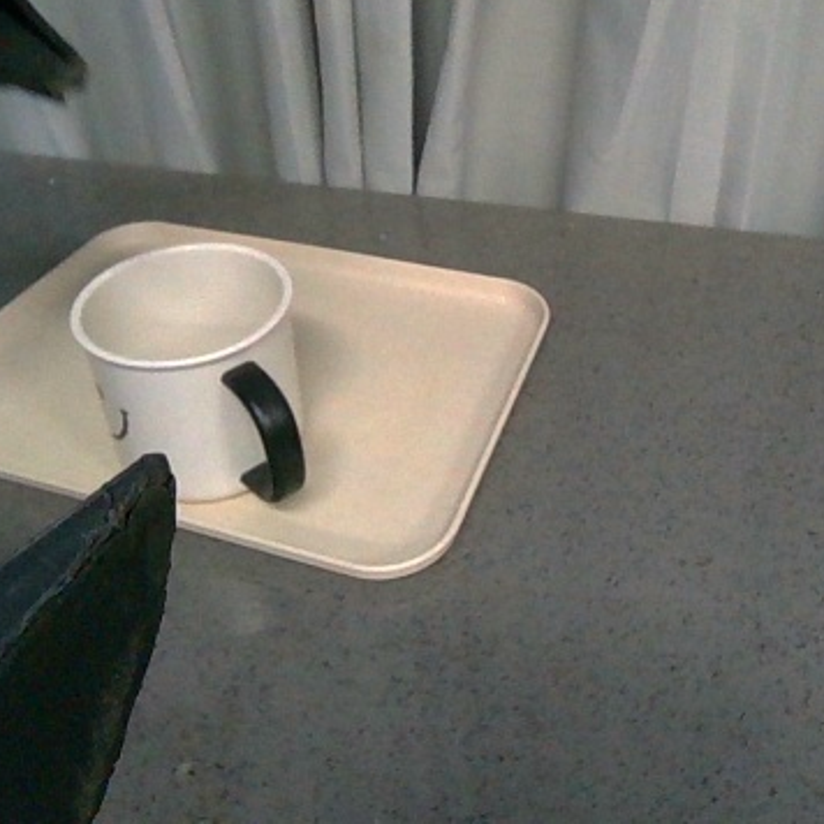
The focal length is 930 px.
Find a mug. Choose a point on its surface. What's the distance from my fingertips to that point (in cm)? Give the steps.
Where the fingertips would meet: at (554, 486), depth ≈ 10.0 cm
Mug: at (186, 336), depth ≈ 46.0 cm
Ahead = object depth - fingertip depth = 46.0 - 10.0 = 36.0 cm
Right of the fingertips ≈ -15.6 cm
Down from the fingertips ≈ 0.6 cm
Straight-line distance = √(ahead² + right² + down²) = √(36.0² + (-15.6)² + 0.6²) = 39.2 cm
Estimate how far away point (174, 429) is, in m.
0.39
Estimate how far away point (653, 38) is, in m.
0.55
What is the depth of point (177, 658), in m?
0.35
